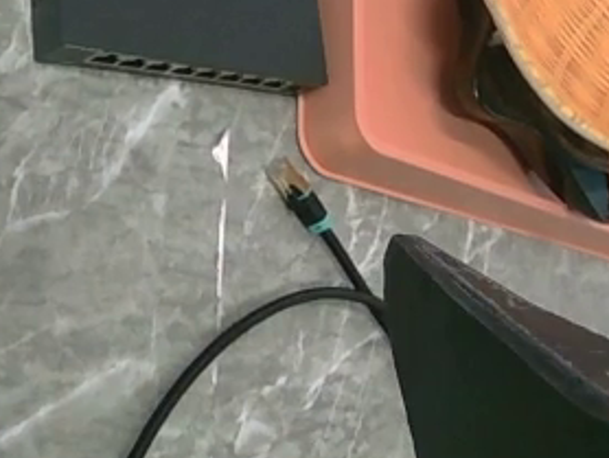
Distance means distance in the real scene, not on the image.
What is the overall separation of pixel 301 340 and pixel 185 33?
16.2 centimetres

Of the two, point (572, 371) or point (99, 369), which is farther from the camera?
point (99, 369)

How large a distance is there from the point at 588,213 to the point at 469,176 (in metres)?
0.104

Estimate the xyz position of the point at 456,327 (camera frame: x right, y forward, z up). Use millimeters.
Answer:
(19, 115, -12)

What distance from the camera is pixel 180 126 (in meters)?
0.403

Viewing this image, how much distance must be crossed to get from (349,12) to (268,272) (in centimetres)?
14.5

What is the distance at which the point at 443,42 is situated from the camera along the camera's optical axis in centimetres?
54.6

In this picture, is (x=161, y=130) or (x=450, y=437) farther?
(x=161, y=130)

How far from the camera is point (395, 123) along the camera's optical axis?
1.632ft

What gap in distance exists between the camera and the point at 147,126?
0.389 meters

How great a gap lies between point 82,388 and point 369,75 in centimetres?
24.4

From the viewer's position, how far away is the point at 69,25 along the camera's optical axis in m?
0.339

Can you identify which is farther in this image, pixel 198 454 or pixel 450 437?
pixel 198 454

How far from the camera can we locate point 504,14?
17.82 inches

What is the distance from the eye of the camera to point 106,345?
35.6cm

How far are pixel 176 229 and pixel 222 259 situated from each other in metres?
0.030

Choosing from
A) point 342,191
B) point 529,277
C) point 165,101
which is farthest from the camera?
point 529,277

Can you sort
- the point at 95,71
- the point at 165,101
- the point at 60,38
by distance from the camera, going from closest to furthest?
the point at 60,38, the point at 95,71, the point at 165,101

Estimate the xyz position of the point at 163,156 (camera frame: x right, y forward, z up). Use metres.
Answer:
(-0.066, 0.393, 0.033)

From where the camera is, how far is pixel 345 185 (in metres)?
0.480

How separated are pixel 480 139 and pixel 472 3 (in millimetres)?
84

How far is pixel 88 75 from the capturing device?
1.214ft

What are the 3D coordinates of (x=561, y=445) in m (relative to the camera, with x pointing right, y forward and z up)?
(0.024, 0.087, -0.020)
